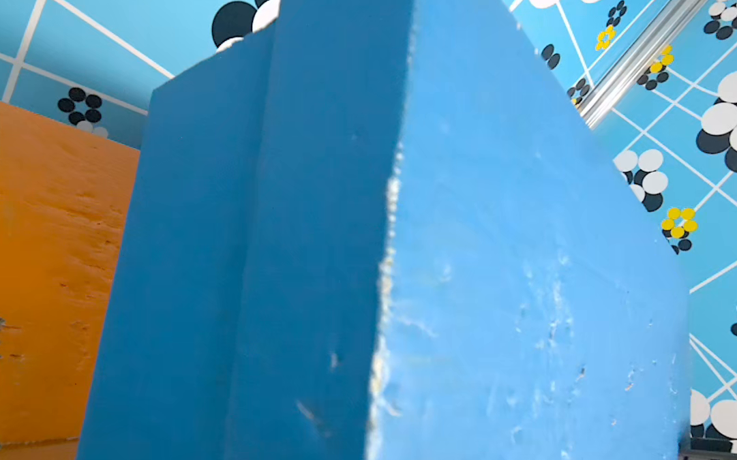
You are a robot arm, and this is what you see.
Camera-to-spot at pixel (582, 182) range?
16.9 cm
closer to camera: the spot at pixel (131, 80) or the spot at pixel (645, 128)?
The spot at pixel (131, 80)
What's the distance from my viewpoint to the orange cardboard shoebox at (39, 298)?
22.3 cm
How far away does the spot at pixel (322, 377) sit from the point where this was shot?
8.3 cm
